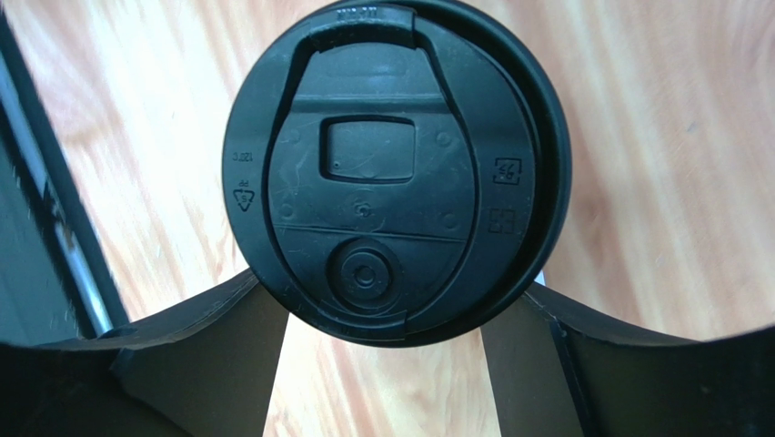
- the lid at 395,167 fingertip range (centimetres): 7
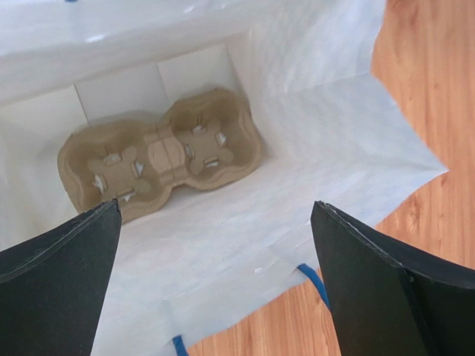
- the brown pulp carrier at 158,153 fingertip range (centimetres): 25
